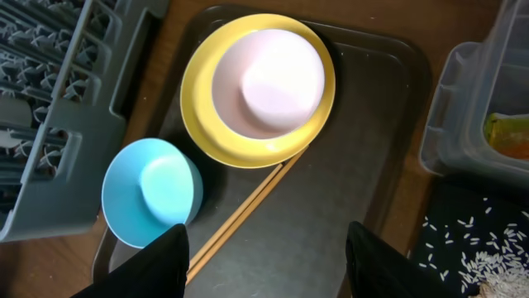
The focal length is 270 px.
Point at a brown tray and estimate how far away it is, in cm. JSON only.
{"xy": [279, 260], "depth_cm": 29.3}
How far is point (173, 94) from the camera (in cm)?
35.9
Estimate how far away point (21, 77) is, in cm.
41.7
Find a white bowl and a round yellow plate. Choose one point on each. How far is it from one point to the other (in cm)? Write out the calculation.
White bowl: pixel (269, 77), depth: about 31.8 cm
Round yellow plate: pixel (240, 151), depth: about 31.7 cm
Gap in the image plane: about 9.4 cm
Depth gap = 31.8 - 31.7 = 0.1 cm
Straight-line distance = sqrt(gap in the image plane^2 + depth gap^2) = sqrt(9.4^2 + 0.1^2) = 9.4 cm
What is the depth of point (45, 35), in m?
0.426
